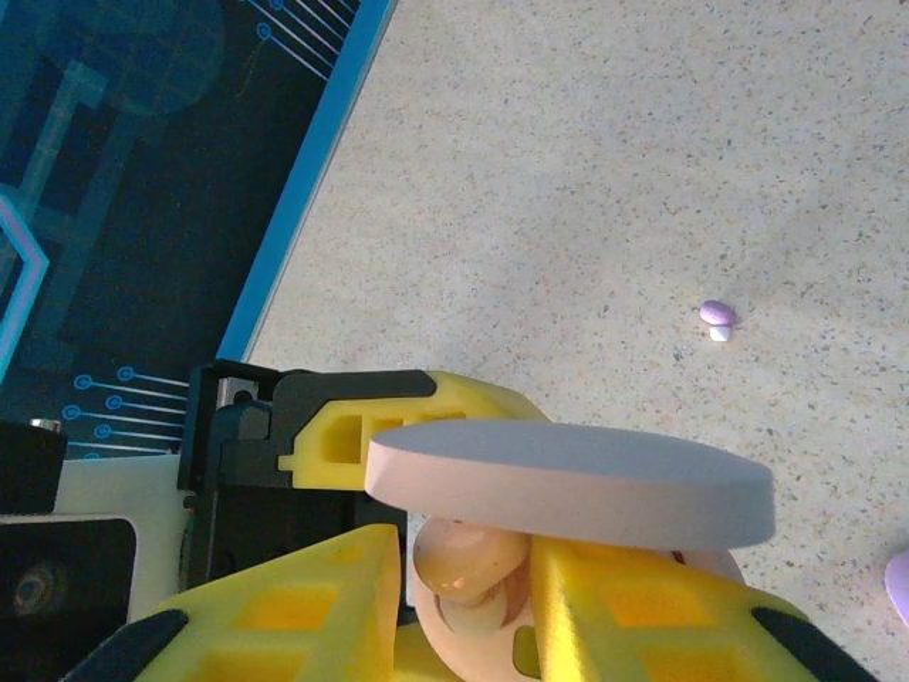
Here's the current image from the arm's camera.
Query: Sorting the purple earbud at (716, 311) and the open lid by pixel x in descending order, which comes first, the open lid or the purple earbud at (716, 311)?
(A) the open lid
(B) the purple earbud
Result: (B) the purple earbud
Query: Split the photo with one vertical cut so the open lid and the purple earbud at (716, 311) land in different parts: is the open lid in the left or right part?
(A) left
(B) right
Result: (A) left
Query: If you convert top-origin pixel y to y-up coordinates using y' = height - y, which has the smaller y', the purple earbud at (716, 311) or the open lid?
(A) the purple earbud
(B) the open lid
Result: (B) the open lid
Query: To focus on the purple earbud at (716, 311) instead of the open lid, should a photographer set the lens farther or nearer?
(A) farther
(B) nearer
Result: (A) farther
